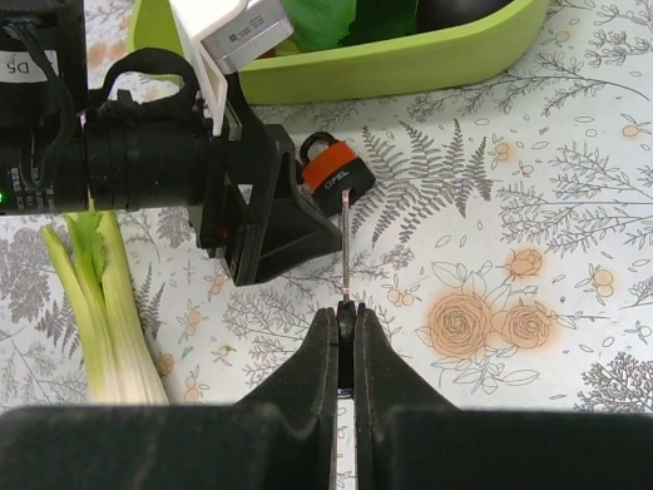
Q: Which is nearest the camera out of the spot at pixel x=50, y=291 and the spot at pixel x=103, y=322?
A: It's the spot at pixel x=103, y=322.
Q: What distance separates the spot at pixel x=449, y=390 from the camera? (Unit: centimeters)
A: It's about 29.6 centimetres away.
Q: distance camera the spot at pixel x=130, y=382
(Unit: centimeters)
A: The camera is 36.4 centimetres from the spot at pixel x=130, y=382.
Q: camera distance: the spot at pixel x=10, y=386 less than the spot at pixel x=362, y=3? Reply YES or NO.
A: NO
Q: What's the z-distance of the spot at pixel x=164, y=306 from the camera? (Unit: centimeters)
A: It's 41.9 centimetres away.
